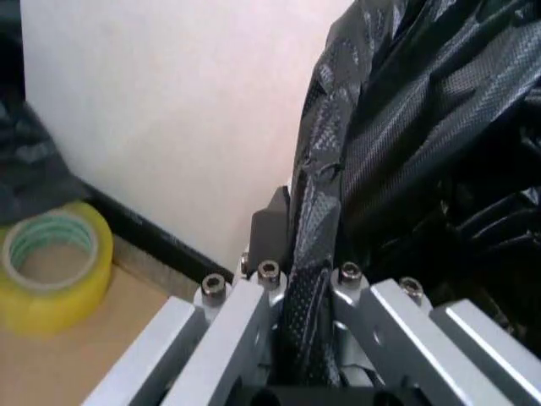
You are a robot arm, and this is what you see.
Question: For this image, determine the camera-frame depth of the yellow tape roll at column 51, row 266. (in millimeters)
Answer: 327 mm

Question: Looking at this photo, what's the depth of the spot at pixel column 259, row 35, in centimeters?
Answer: 30.4 cm

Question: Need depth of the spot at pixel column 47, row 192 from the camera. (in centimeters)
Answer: 36.8 cm

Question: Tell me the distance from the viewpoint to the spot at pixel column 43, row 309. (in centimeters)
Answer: 28.2 cm

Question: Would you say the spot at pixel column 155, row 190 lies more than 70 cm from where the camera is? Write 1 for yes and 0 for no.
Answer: 0

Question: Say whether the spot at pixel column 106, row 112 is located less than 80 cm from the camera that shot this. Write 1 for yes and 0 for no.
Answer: 1

